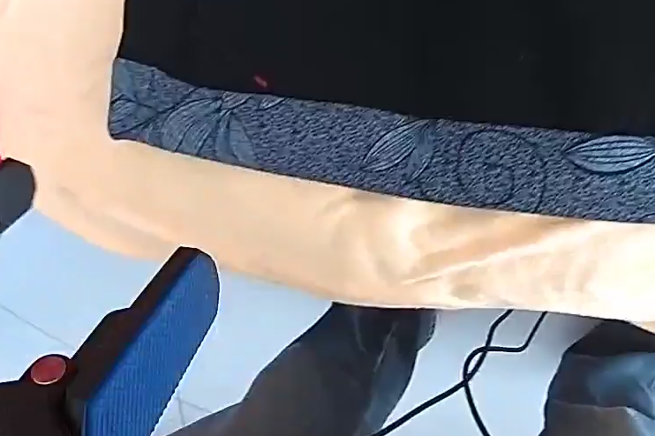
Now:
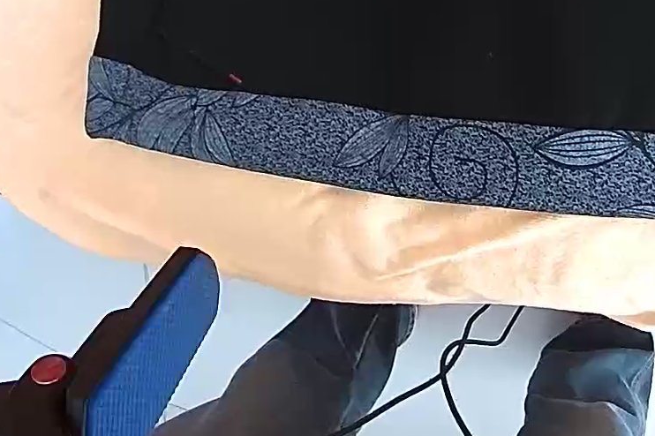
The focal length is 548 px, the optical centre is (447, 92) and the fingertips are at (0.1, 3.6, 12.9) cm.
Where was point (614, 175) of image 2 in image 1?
[642, 181]
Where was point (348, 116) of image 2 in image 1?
[375, 120]
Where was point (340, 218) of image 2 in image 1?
[365, 222]
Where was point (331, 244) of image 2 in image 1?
[356, 248]
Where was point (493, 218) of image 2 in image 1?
[520, 223]
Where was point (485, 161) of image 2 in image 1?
[513, 166]
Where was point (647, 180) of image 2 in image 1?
out of view
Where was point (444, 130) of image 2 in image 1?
[472, 135]
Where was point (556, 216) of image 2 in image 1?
[584, 222]
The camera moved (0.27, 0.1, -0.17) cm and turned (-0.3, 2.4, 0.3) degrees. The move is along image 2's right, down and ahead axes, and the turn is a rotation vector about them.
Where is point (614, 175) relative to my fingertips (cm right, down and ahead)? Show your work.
In image 1: (642, 181)
Lens distortion: small
With the camera's turn undone = (642, 181) rotated by (0.3, -2.4, -0.3) degrees = (617, 176)
Shift in x = 617 - 614 = 3 px, too small to triangulate
Depth by eye ≈ 27.9 cm
Right of the camera ≈ 8.9 cm
Down from the camera ≈ 4.4 cm
From the fingertips = (right, down, depth) - fingertips = (8.9, 4.4, 27.9) - (0.1, 3.6, 12.9) = (8.8, 0.8, 15.0) cm
Between the fingers? no
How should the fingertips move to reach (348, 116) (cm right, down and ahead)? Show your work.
In image 1: (375, 120)
Lens distortion: small
With the camera's turn undone = (375, 120) rotated by (0.3, -2.4, -0.3) degrees = (352, 118)
Shift in x = 352 - 348 = 4 px, too small to triangulate
Depth by eye ≈ 31.6 cm
Right of the camera = (x - centre x) · depth / focal length = (348 - 447) · 31.6 / 548 = -5.7 cm
Down from the camera = (y - centre y) · depth / focal length = (116 - 92) · 31.6 / 548 = 1.4 cm
From the fingertips = (right, down, depth) - fingertips = (-5.7, 1.4, 31.6) - (0.1, 3.6, 12.9) = (-5.8, -2.2, 18.7) cm
Between the fingers? no
